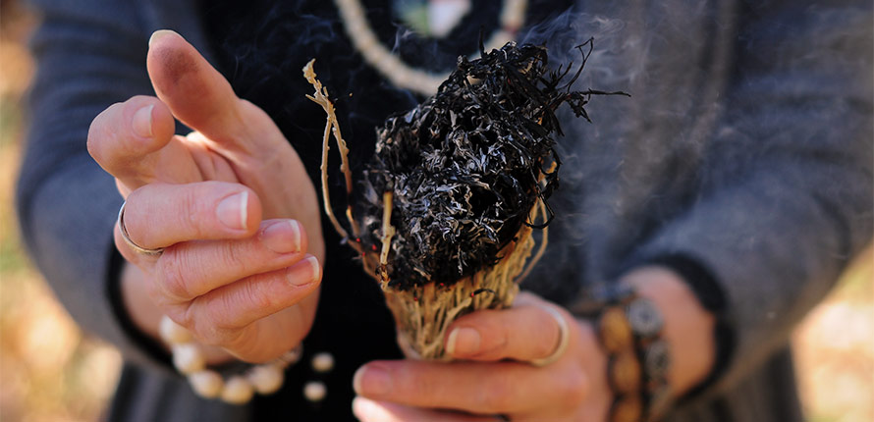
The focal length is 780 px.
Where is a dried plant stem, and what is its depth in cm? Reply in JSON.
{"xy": [343, 149], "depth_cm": 26.9}
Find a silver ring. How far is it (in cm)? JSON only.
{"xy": [561, 339], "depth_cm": 33.1}
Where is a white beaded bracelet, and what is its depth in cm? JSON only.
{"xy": [213, 379], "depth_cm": 35.8}
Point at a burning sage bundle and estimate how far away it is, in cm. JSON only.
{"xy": [458, 190], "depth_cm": 24.9}
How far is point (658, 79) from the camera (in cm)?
33.4
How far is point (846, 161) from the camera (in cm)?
39.7
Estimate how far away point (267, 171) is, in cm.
28.2
